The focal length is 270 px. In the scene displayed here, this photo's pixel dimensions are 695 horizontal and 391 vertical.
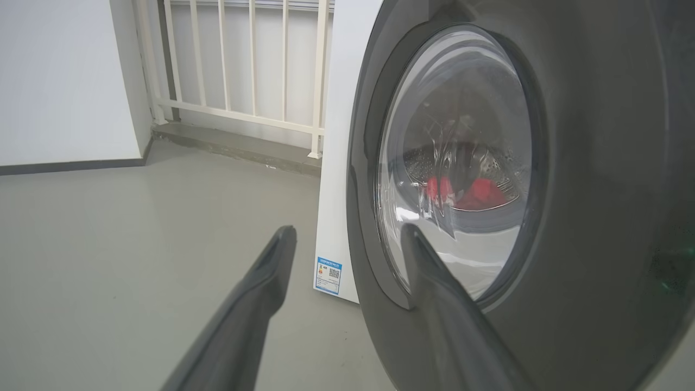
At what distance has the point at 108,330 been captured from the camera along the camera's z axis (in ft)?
1.907

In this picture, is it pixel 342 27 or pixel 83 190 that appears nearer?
pixel 342 27

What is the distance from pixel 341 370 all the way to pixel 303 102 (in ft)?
4.223

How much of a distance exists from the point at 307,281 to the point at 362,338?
23.9 cm

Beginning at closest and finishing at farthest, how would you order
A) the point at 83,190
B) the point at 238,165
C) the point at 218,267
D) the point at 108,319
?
the point at 108,319 → the point at 218,267 → the point at 83,190 → the point at 238,165

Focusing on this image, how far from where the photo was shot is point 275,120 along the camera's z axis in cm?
146.9

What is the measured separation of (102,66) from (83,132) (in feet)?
1.125

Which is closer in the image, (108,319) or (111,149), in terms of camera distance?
(108,319)

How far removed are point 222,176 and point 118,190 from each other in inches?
17.86

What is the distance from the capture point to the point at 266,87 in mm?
1415

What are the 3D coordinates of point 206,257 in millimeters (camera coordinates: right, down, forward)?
(-456, 149, 843)

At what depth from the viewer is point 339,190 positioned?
57.5cm

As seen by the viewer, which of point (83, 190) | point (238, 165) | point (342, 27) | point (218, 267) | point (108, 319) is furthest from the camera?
point (238, 165)

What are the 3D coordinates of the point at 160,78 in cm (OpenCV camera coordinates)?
(-113.2, -80.6, 154.7)

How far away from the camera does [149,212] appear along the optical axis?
102.9 centimetres

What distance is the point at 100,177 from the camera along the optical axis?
125.0 centimetres

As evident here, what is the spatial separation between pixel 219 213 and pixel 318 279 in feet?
1.978

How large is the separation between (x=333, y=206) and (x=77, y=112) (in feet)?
4.814

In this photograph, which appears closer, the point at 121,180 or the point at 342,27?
the point at 342,27

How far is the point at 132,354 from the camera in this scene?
0.543m

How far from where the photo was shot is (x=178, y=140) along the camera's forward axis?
64.86 inches

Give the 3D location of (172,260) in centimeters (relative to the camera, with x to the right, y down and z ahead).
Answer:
(-54.6, 15.6, 81.3)

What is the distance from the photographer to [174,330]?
607 millimetres
